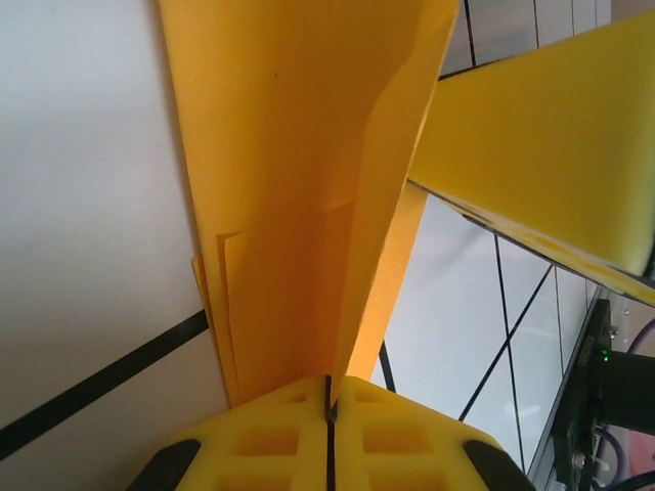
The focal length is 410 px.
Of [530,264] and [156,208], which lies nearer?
[156,208]

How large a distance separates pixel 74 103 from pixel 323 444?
0.211 ft

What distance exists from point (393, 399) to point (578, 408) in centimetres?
31.2

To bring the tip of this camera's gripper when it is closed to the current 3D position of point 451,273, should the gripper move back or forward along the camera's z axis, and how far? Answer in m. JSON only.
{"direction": "forward", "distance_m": 0.063}

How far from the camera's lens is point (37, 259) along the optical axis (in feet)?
0.188

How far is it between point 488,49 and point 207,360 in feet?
0.580

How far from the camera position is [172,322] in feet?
0.239

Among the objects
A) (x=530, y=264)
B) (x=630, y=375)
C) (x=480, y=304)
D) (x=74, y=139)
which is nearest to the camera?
(x=74, y=139)

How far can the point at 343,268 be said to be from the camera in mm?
103

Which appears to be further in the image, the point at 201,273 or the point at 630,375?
the point at 630,375

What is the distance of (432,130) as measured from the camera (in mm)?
67

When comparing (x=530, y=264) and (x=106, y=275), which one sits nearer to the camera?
(x=106, y=275)

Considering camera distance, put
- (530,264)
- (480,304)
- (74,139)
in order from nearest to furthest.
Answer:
(74,139) → (480,304) → (530,264)

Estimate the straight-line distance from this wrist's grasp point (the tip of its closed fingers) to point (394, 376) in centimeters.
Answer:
4.1

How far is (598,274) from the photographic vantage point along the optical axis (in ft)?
0.259

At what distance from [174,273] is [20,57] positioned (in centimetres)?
3.8

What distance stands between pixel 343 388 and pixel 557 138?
5.9 centimetres

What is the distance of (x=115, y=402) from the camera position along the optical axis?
66 mm

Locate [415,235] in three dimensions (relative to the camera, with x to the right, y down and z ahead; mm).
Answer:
(29, -4, 131)

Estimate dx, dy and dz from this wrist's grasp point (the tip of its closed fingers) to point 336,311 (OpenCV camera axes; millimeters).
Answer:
(1, -18, 9)

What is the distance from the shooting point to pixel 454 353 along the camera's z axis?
0.530 feet

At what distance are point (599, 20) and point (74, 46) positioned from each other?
0.465 meters

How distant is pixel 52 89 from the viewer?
5.8 centimetres

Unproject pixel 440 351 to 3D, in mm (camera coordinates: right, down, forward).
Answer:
(43, 39, 152)

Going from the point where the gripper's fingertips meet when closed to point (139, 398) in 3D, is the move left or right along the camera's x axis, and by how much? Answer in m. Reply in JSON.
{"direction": "left", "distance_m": 0.033}

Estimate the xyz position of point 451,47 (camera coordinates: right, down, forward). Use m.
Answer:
(0.048, -0.076, 0.152)

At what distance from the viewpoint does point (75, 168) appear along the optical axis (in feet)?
0.199
